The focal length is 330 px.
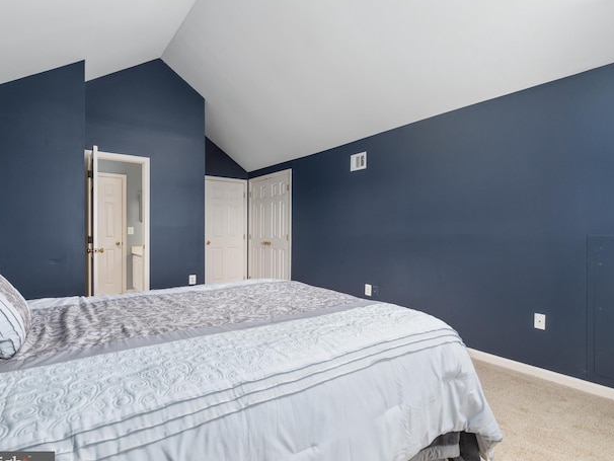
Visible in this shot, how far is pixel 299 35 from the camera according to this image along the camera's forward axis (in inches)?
121

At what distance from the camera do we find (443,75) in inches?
113

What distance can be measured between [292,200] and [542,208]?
10.6ft

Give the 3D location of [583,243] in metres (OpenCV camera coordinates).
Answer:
(1.97, 0.09, 2.37)

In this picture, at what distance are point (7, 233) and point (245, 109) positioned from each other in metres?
2.96

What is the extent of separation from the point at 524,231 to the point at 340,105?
7.27ft

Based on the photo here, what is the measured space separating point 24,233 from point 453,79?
4.05 meters

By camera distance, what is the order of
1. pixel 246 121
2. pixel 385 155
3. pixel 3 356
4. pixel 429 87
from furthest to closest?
pixel 246 121, pixel 385 155, pixel 429 87, pixel 3 356

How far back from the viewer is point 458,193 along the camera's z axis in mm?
3107

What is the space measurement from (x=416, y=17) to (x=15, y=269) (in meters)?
3.96

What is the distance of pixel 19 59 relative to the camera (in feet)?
8.48

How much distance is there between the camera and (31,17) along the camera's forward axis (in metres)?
2.18

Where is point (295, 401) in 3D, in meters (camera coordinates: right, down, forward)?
(-0.03, 0.49, 0.93)

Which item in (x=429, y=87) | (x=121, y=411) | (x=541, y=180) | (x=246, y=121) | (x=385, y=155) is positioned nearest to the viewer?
(x=121, y=411)

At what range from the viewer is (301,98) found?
12.6 feet

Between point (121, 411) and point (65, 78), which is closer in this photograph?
point (121, 411)

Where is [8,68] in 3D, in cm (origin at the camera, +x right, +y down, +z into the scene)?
(-244, -132, 263)

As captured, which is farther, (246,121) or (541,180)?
(246,121)

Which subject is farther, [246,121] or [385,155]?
[246,121]

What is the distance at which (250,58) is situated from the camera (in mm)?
3611

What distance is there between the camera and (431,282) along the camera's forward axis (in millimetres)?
3324

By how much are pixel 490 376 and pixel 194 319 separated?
7.63ft

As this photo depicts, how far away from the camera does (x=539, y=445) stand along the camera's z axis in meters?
1.71
